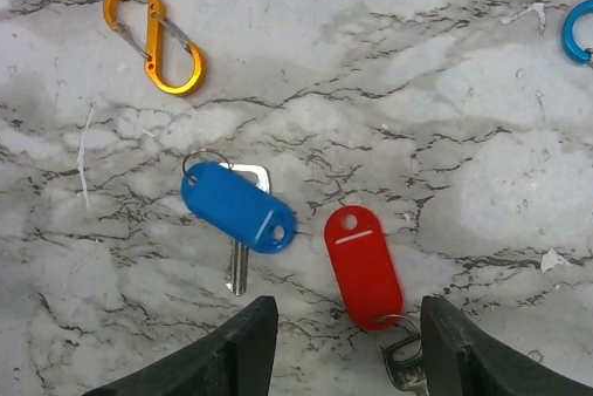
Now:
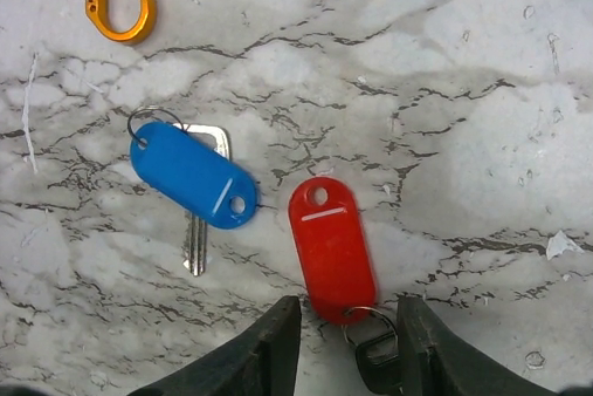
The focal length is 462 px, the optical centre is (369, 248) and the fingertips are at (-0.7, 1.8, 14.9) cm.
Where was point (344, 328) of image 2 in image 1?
[374, 335]
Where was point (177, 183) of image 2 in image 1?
[222, 214]
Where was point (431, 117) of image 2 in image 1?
[443, 157]
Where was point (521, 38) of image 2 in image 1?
[514, 94]
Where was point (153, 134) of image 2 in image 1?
[203, 172]
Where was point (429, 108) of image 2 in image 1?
[442, 150]
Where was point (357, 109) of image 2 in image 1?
[381, 151]
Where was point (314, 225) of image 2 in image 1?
[346, 247]
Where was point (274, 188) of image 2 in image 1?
[309, 217]
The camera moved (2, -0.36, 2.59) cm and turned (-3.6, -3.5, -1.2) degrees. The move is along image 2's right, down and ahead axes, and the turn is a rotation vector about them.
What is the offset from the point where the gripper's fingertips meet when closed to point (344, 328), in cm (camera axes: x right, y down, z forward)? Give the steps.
Match in image 1: (374, 335)
Lens distortion: small
Corrected for the turn = (374, 335) rotated by (3.6, 3.5, 1.2) degrees = (401, 306)
Shift in x = 401 - 344 = 57 px
Pixels from centre = 401 - 369 = 32 px
Depth = (focal length × move right - pixels from centre × move ahead) / shift = (462 × 2 - 32 × 2.59) / 57 = (924 - 82.88) / 57 = 841.12 / 57 = 14.8 cm
Right of the camera = (x - centre x) × depth / focal length = (344 - 369) × 14.8 / 462 = -0.8 cm
Down from the camera = (y - centre y) × depth / focal length = (328 - 248) × 14.8 / 462 = 2.6 cm
Offset = (right, down, depth) - fingertips = (-0.8, 2.6, 14.8) - (-0.7, 1.8, 14.9) = (-0.1, 0.8, -0.1) cm
Is that point where the fingertips would close? yes
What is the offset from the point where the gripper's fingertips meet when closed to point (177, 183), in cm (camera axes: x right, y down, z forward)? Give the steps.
Match in image 1: (222, 214)
Lens distortion: small
Corrected for the turn = (222, 214) rotated by (3.6, 3.5, 1.2) degrees = (253, 183)
Shift in x = 253 - 177 = 76 px
Pixels from centre = 253 - 369 = -116 px
Depth = (focal length × move right - pixels from centre × move ahead) / shift = (462 × 2 - (-116) × 2.59) / 76 = (924 - (-300.44)) / 76 = 1224.44 / 76 = 16.1 cm
Right of the camera = (x - centre x) × depth / focal length = (177 - 369) × 16.1 / 462 = -6.7 cm
Down from the camera = (y - centre y) × depth / focal length = (183 - 248) × 16.1 / 462 = -2.3 cm
Offset = (right, down, depth) - fingertips = (-6.7, -2.3, 16.1) - (-0.7, 1.8, 14.9) = (-6.0, -4.1, 1.2) cm
Is that point where the fingertips would close? no
